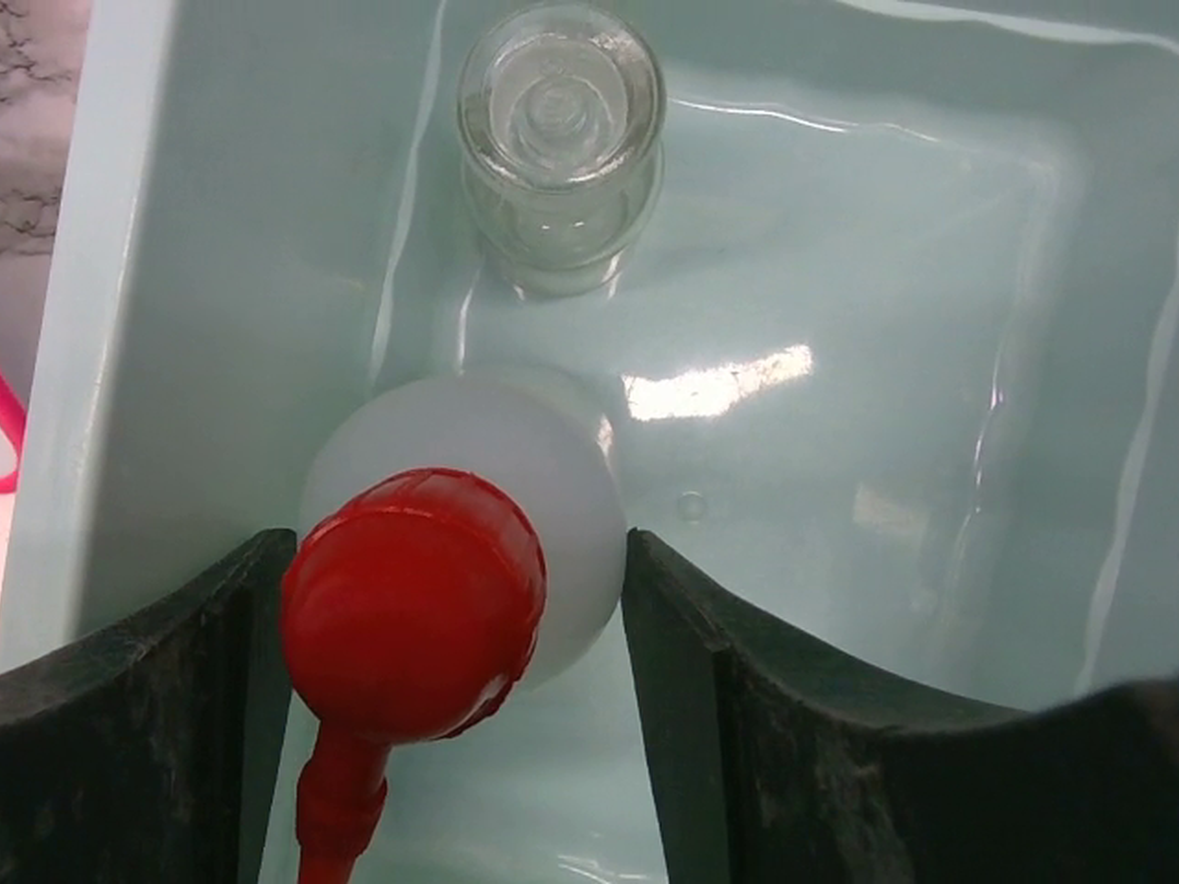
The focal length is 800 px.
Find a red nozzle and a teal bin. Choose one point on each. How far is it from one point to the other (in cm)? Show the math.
Red nozzle: pixel (417, 571), depth: about 9.2 cm
Teal bin: pixel (916, 354), depth: about 22.1 cm
Offset in the image plane: about 13.3 cm
Depth offset = 22.1 - 9.2 = 12.9 cm
Straight-line distance = sqrt(offset in the image plane^2 + depth offset^2) = sqrt(13.3^2 + 12.9^2) = 18.5 cm
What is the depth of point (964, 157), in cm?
21.5
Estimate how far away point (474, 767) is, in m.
0.24
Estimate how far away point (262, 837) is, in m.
0.12
